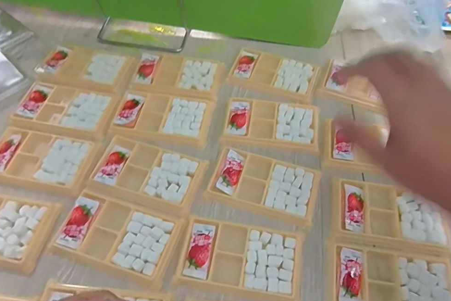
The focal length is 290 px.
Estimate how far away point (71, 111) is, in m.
0.421
